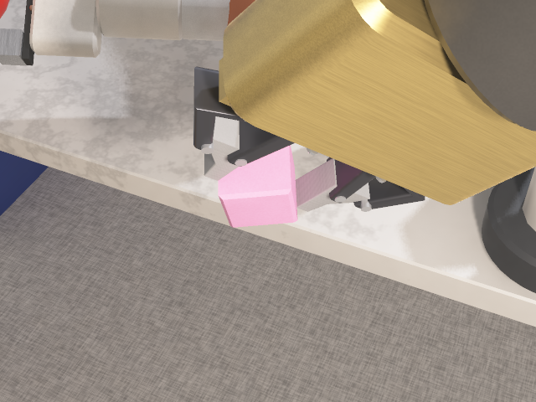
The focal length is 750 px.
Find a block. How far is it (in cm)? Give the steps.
Position in the image: (260, 191)
Edges: (217, 190), (295, 183)
Size in pixels = √((295 - 217)² + (190 - 183)²) = 78 px
True size ≈ 3.0 cm
Distance = focal length · true size / size in pixels = 750 · 3.0 / 78 = 28.8 cm
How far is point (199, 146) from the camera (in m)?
0.266
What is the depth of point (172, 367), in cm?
160.6
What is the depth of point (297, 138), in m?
0.241
